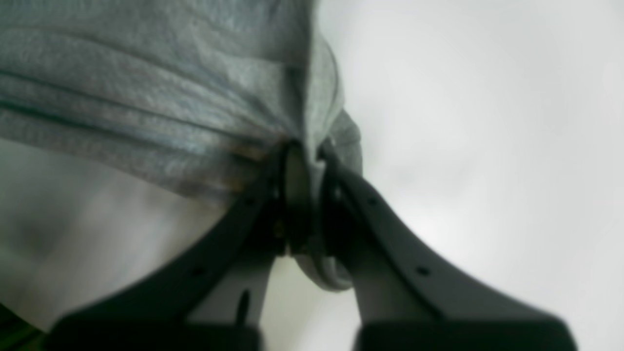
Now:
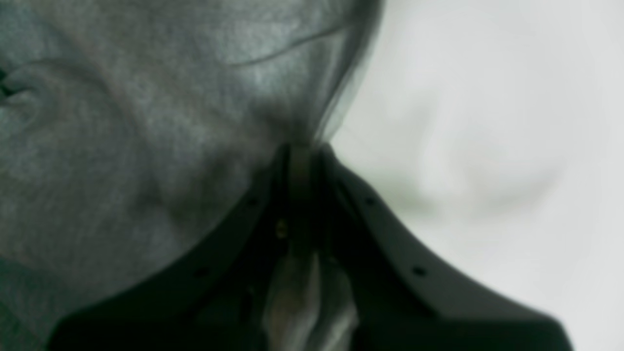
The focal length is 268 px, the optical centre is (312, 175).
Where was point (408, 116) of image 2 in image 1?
out of view
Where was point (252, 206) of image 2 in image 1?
on the gripper
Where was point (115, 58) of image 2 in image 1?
out of view
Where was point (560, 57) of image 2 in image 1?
out of view
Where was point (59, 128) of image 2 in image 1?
out of view
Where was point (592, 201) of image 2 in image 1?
out of view
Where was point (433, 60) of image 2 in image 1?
out of view
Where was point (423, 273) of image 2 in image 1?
on the gripper
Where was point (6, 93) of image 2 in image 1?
out of view
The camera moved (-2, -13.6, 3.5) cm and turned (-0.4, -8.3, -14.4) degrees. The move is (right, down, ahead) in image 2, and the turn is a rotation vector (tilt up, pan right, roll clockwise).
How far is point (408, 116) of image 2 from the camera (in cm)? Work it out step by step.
Same point in image 1: out of view, so can't triangulate
Depth by eye ≈ 13.0 cm
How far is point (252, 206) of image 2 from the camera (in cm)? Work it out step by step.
Same point in image 1: it moves with the camera, so can't triangulate
Depth by eye ≈ 8.1 cm
